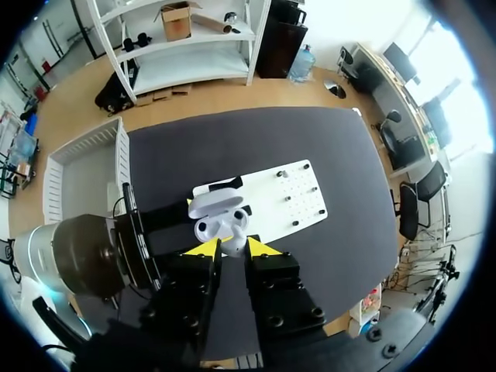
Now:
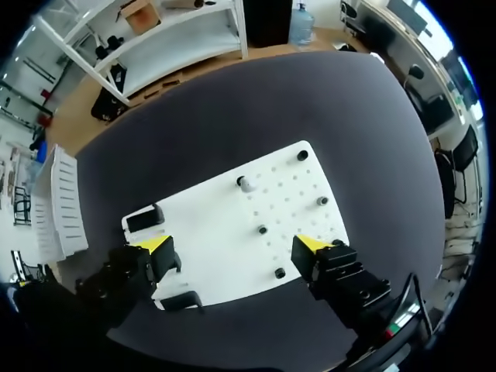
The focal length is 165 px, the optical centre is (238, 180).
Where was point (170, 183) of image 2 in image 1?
[236, 169]
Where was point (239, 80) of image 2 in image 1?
[275, 120]
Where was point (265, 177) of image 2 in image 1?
[289, 174]
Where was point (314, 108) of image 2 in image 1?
[312, 144]
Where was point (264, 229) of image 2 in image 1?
[288, 199]
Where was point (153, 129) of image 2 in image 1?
[222, 135]
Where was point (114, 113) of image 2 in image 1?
[119, 106]
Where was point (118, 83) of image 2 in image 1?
[130, 78]
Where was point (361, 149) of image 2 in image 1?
[334, 168]
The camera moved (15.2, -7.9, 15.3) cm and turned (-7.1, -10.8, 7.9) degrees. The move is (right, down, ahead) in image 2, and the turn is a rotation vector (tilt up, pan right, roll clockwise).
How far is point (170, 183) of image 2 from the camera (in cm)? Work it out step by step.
Same point in image 1: (236, 169)
Lens distortion: small
Without the rotation = (236, 169) rotated by (7.1, 10.8, -7.9) degrees = (265, 146)
Shift in x = 265 - 170 = 95 px
Pixels from centre = 265 - 238 = 27 px
Depth = (focal length × move right - pixels from centre × move ahead) / shift = (165 × 15.2 - 27 × 15.3) / 95 = (2508 - 413.1) / 95 = 2094.9 / 95 = 22.1 cm
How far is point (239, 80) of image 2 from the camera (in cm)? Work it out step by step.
Same point in image 1: (275, 120)
Lens distortion: too large to triangulate
Depth ≈ 23.1 cm
